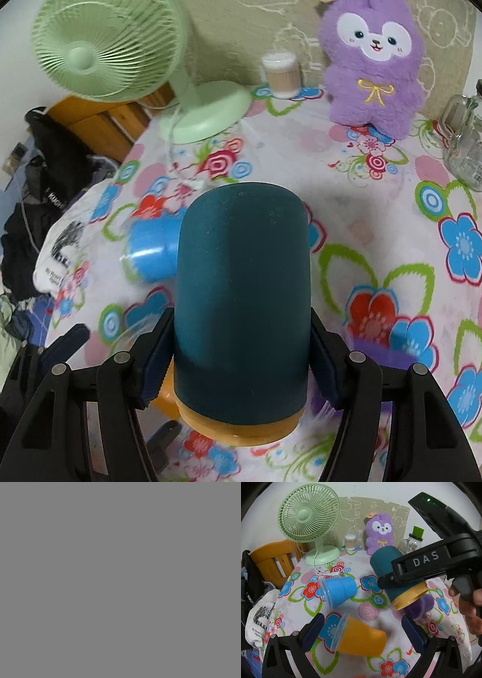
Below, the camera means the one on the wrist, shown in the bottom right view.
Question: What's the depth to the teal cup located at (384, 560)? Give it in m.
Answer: 0.139 m

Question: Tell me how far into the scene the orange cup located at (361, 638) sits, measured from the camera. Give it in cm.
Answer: 12.2 cm

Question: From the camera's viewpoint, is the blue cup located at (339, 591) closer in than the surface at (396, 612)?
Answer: yep

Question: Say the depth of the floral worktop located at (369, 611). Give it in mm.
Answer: 221 mm

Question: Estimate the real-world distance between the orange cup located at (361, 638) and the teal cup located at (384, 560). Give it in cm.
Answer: 12.5 cm

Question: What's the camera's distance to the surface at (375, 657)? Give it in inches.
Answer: 5.8 in

